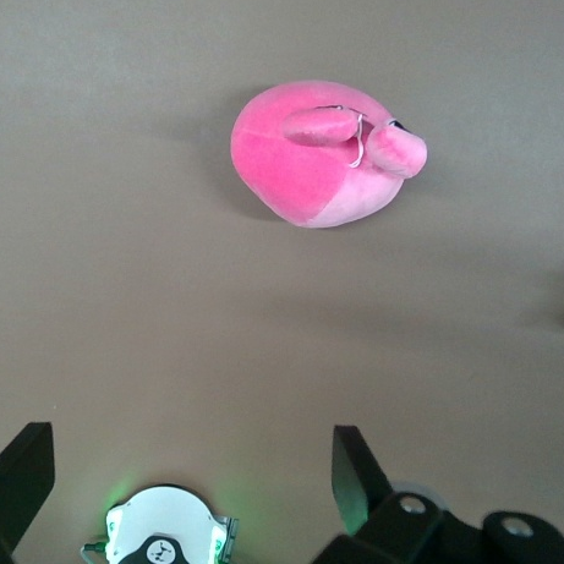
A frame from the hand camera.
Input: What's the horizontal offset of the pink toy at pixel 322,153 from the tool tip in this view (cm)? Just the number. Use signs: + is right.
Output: 9.7
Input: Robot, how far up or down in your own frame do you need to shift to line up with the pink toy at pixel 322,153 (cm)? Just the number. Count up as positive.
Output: 14.8
